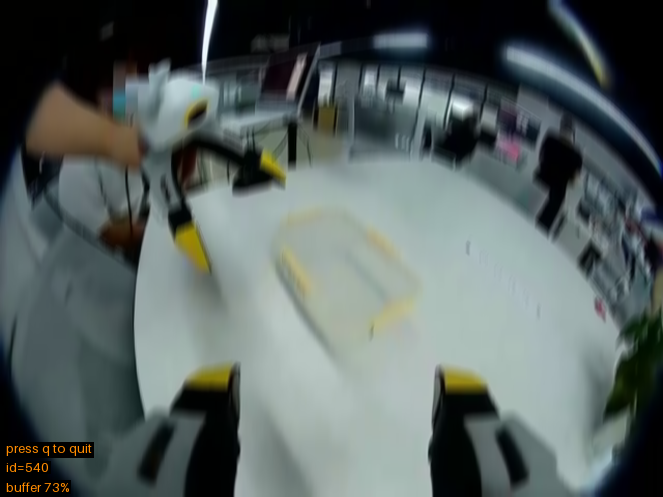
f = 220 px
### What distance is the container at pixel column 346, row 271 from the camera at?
approximately 31.4 cm

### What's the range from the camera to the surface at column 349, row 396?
approximately 19.2 cm

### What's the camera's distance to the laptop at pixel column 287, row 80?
approximately 51.7 cm

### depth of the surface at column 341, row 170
approximately 60.0 cm

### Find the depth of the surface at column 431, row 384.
approximately 20.1 cm

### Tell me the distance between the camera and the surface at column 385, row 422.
approximately 17.1 cm

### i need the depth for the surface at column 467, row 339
approximately 24.3 cm

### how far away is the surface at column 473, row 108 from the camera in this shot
approximately 292.2 cm

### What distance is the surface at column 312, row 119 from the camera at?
approximately 450.0 cm

